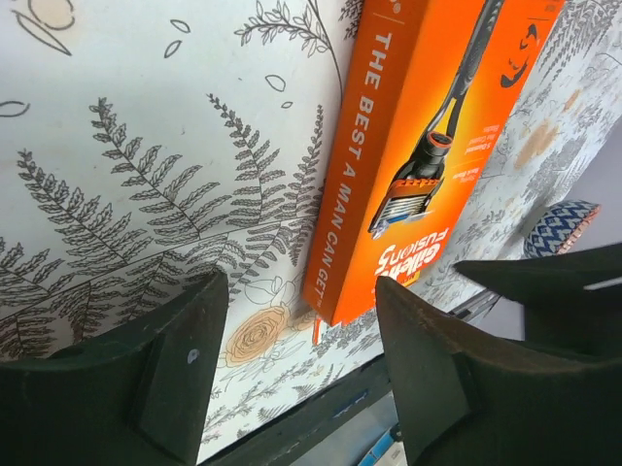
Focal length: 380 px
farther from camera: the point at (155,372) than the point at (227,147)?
no

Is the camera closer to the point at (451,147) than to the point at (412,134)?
no

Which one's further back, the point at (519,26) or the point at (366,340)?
the point at (366,340)

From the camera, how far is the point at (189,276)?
about 13.8cm

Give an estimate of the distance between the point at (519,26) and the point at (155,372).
about 17.2cm

